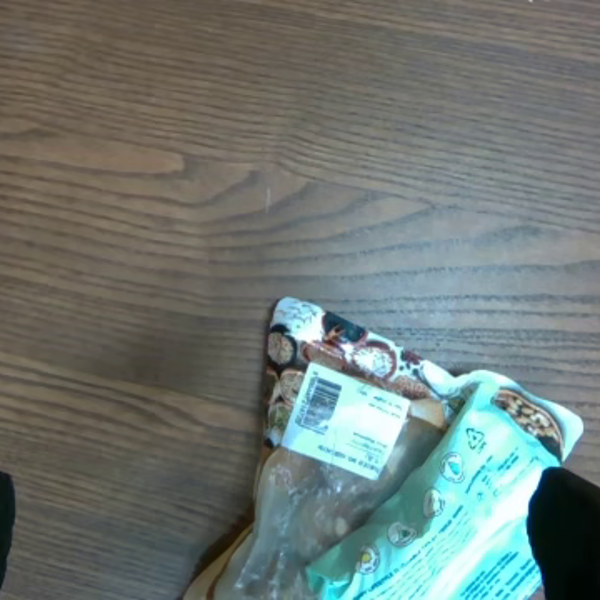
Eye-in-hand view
Work out how much the end effector should move sideways and vertically to point at the teal packet at 437,547.
1: 7.2 cm left and 11.6 cm down 2: 7.2 cm right and 11.6 cm up 3: 7.2 cm right and 11.6 cm down 4: 7.2 cm left and 11.6 cm up
3: 7.2 cm right and 11.6 cm down
how far ahead along the gripper direction is the teal packet at 437,547
1: 1.1 cm 2: 8.4 cm 3: 4.2 cm 4: 2.1 cm
2: 8.4 cm
